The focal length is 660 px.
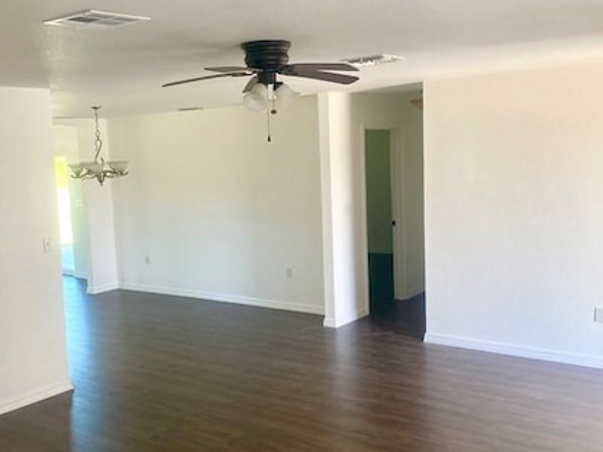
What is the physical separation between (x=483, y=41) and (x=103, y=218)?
257 inches

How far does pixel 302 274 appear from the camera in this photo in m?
7.51

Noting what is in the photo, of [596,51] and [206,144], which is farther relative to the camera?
[206,144]

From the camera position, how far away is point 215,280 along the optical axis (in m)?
8.22

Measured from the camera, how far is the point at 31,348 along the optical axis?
4825mm

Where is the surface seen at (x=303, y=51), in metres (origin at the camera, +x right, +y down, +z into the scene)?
(0.01, -0.94, 3.58)

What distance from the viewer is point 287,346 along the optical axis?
613cm

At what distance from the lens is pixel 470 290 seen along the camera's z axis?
5886 mm

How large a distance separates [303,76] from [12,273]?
2.78 metres

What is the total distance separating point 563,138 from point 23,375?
14.7 feet

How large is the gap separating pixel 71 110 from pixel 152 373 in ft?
10.2

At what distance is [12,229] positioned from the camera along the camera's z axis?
4679mm

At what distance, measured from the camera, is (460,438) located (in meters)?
4.10

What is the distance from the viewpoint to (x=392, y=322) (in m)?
6.88

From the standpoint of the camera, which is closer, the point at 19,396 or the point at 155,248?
the point at 19,396

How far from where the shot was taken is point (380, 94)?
7.31m

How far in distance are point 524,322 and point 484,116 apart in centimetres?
173

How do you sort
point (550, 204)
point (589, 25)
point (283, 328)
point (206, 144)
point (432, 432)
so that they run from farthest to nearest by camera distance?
point (206, 144) → point (283, 328) → point (550, 204) → point (432, 432) → point (589, 25)

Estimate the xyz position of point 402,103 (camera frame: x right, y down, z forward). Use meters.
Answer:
(1.14, -1.40, 7.76)

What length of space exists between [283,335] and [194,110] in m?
3.08

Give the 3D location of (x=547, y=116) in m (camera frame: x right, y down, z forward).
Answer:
(1.90, -0.85, 5.36)

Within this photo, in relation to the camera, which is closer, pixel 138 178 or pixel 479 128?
pixel 479 128

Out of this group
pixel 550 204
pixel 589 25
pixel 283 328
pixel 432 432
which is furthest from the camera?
pixel 283 328
